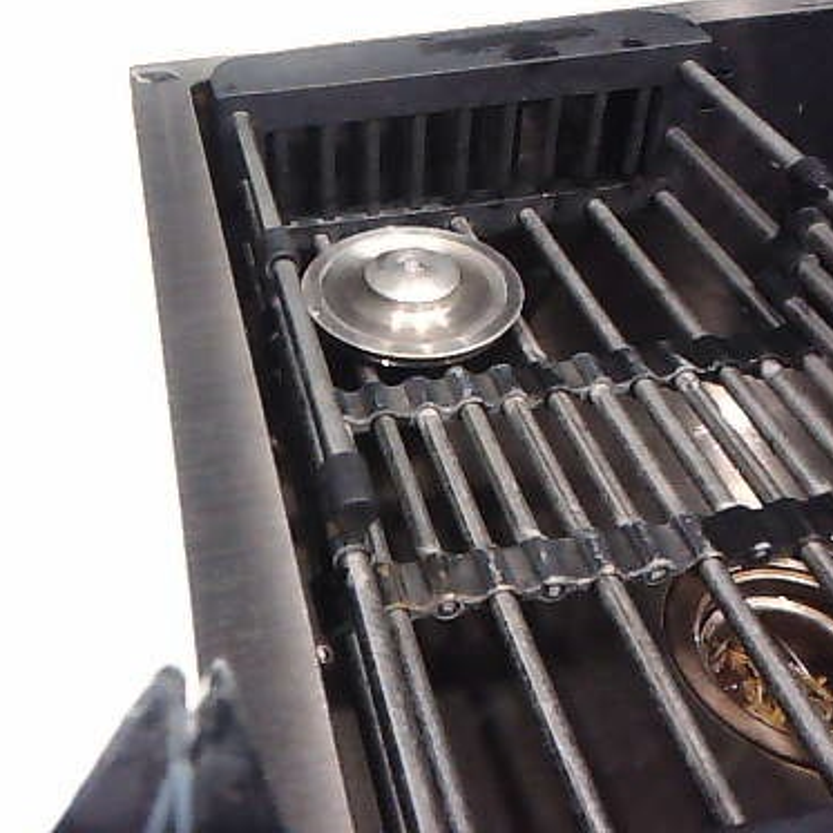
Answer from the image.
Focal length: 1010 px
Query: How far must the fingertips go to be at the round shiny metal disc at (414, 295)? I need it in centimetres. Reply in plain English.
Result: Distance is 29.7 centimetres.
